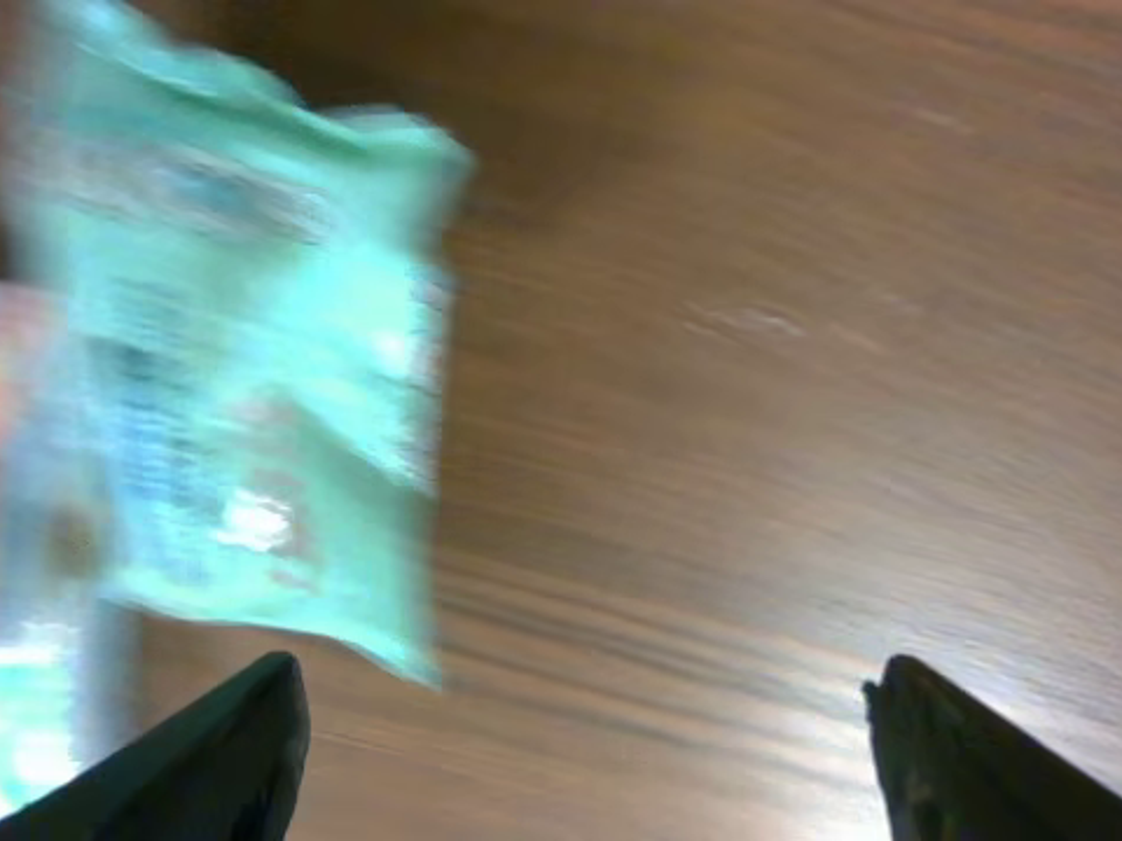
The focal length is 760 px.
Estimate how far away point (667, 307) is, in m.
0.162
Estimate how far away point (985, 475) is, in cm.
16.8
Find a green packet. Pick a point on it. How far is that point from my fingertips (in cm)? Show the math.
Where the fingertips would meet: at (583, 696), depth ≈ 9.5 cm
Green packet: at (230, 218), depth ≈ 12.9 cm
Forward = object depth - fingertip depth = 12.9 - 9.5 = 3.4 cm
Right of the fingertips ≈ -6.0 cm
Down from the fingertips ≈ -6.9 cm
Straight-line distance = sqrt(forward^2 + right^2 + down^2) = sqrt(3.4^2 + (-6.0)^2 + (-6.9)^2) = 9.8 cm
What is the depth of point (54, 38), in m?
0.155
